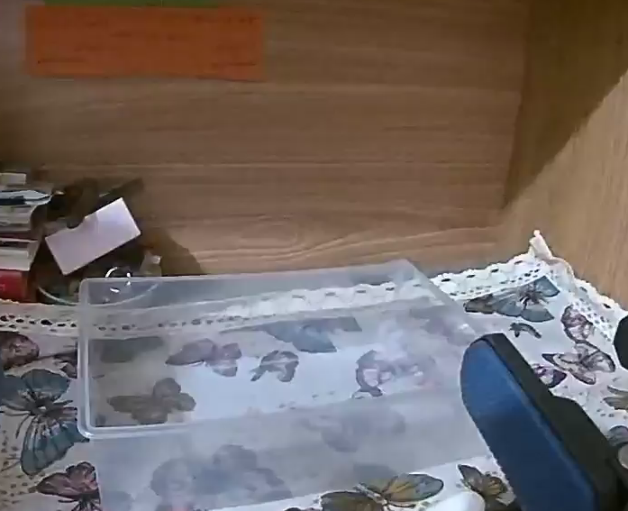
How far apart, point to point, are the point at (465, 503) and the point at (610, 100), in centimetres? Reply in plain English.

distance from the point at (465, 503) to the point at (610, 100) is roughly 39.5cm

I need to know: is the point at (465, 503) nearer the camera than the point at (565, 25) is? (yes/no)

yes

Need to know if the point at (146, 436) is further from the camera than the point at (596, 157). (yes/no)

no

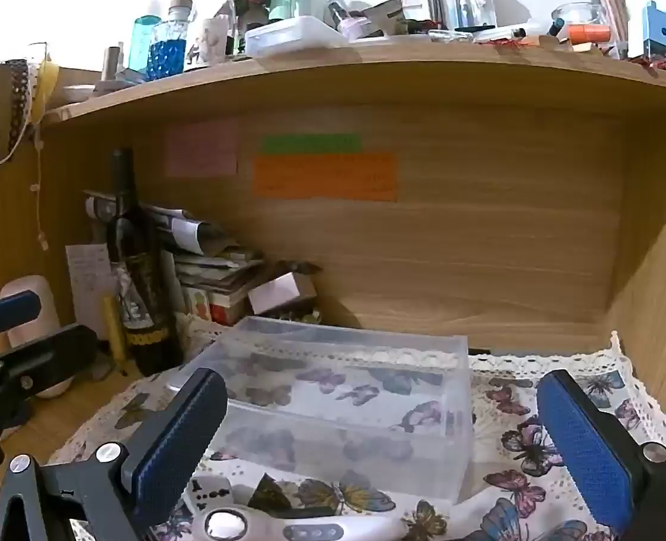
How far apart, point to point, are the point at (571, 145) and the point at (278, 511), in centimetres? Reply in plain English.

distance from the point at (571, 145) to the point at (278, 511) is roughly 51.5cm

I need to know: is the point at (257, 182) nearer the camera than the point at (421, 80) is? (yes/no)

no

Need to know if the point at (548, 103) is further from the camera than the point at (278, 511). (yes/no)

yes

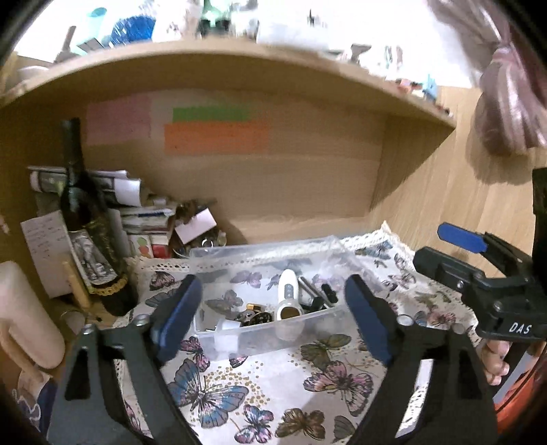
How far apart, point to point, are the point at (267, 136) and the point at (335, 335), in centimetres? Reply in plain English.

distance from the point at (267, 136) to the point at (335, 335) is roughly 37.6cm

I need to know: is the point at (335, 335) nearer the camera than the point at (267, 136) is? (yes/no)

yes

Need to know if the point at (217, 391) is further from the camera than the point at (175, 176). (yes/no)

no

